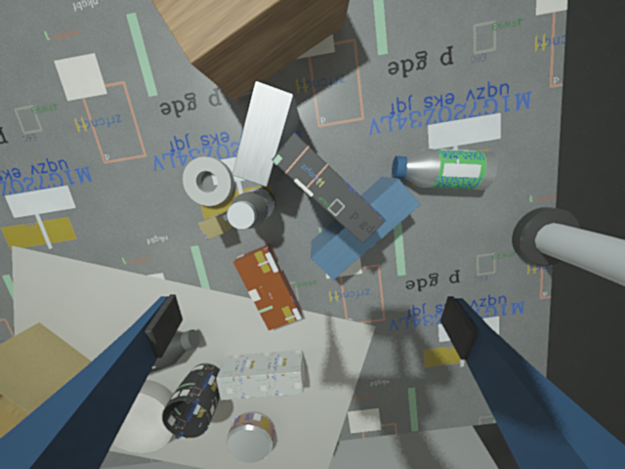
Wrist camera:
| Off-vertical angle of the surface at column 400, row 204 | 90 degrees |
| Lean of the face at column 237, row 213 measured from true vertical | 90 degrees |
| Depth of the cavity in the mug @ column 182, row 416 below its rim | 8 centimetres |
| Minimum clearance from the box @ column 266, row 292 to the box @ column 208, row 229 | 5 centimetres |
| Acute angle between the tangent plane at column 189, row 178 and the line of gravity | 90 degrees |
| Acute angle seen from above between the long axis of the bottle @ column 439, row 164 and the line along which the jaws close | 2 degrees |
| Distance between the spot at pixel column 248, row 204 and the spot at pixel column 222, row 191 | 11 centimetres |
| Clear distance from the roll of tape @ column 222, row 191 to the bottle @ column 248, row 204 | 2 centimetres |
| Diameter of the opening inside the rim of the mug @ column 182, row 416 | 7 centimetres |
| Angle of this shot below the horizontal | 76 degrees |
